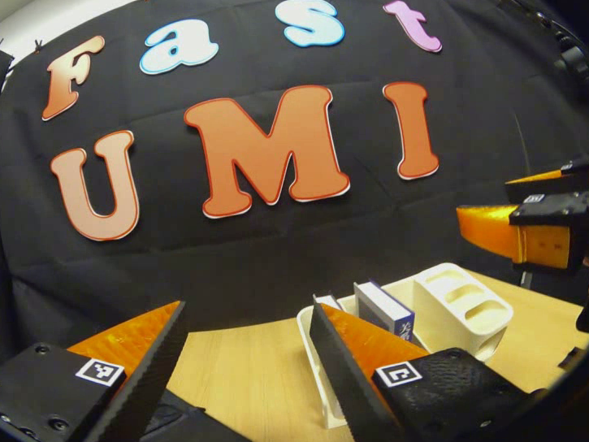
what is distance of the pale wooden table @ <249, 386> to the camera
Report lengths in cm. The pale wooden table @ <249, 386> appears at a camera distance of 48.1 centimeters.
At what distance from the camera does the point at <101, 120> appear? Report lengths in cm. The range from the camera to the point at <101, 120> is 54.8 centimeters.
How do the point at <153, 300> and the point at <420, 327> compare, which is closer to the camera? Looking at the point at <153, 300> and the point at <420, 327>, what sits nearer the lens is the point at <420, 327>.
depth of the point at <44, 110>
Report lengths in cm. The point at <44, 110> has a depth from the camera of 48.8 centimeters.
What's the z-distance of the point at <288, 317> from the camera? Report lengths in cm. From the viewpoint of this photo, the point at <288, 317> is 77.0 centimeters away.
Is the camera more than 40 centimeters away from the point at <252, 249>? Yes
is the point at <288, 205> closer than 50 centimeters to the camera No
